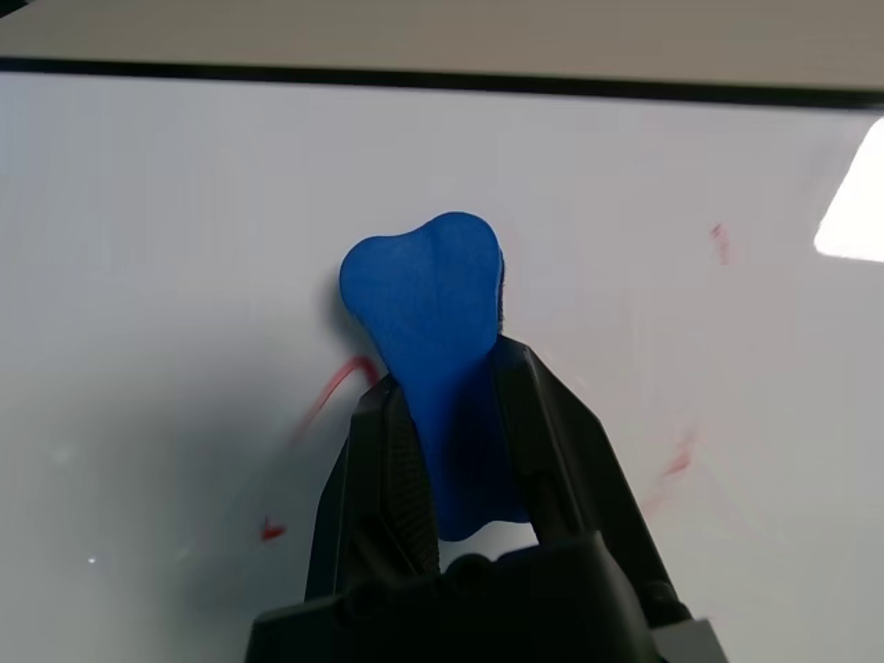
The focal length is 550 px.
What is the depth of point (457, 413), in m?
0.124
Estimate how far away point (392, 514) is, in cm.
8.8
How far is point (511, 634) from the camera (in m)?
0.060
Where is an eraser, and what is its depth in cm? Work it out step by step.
Pixel: (430, 362)
Edges: (407, 232), (501, 520)
Size in pixels = sqrt((501 - 407)^2 + (520 - 232)^2) = 303 px
Physical size ≈ 7.3 cm
Depth = focal length * physical size / size in pixels = 550 * 7.3 / 303 = 13.3 cm
